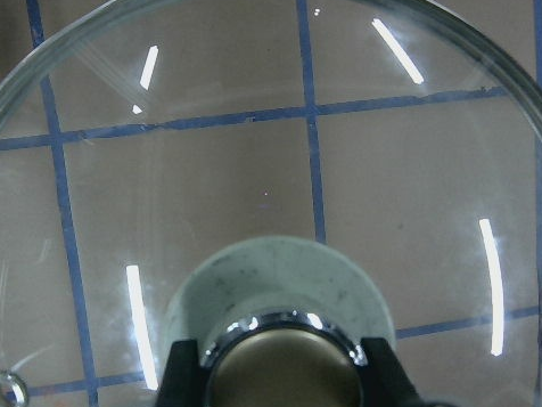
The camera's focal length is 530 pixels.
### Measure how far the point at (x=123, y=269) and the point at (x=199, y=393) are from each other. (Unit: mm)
367 millimeters.

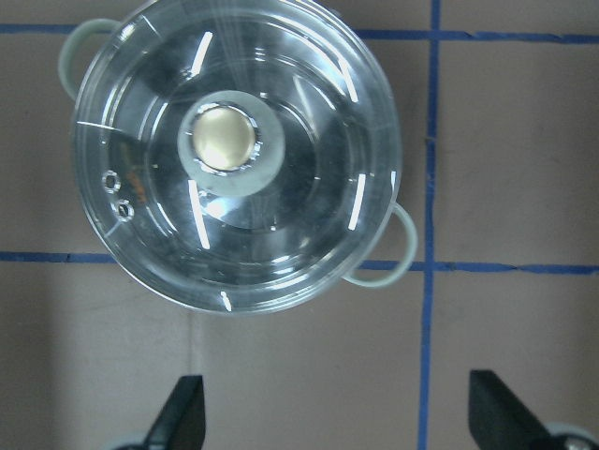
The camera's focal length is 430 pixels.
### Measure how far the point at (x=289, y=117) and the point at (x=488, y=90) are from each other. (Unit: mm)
209 millimeters.

